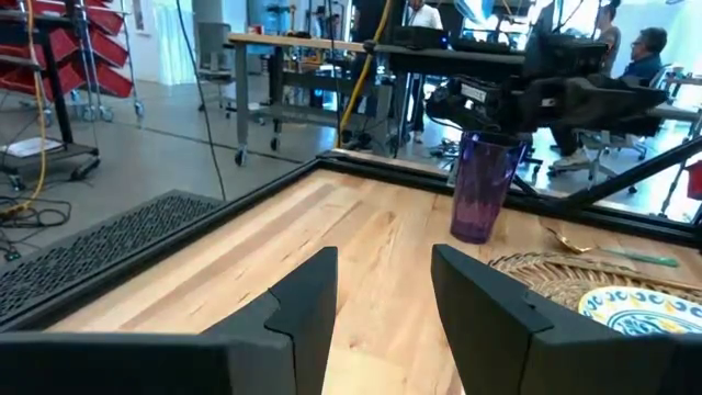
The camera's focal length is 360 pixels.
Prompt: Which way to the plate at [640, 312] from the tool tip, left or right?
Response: right

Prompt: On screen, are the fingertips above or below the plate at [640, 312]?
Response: above

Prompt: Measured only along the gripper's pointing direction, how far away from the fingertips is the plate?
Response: 234 mm

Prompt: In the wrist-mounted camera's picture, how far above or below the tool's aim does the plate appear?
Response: down: 197 mm

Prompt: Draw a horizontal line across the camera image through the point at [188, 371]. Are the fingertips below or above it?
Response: above

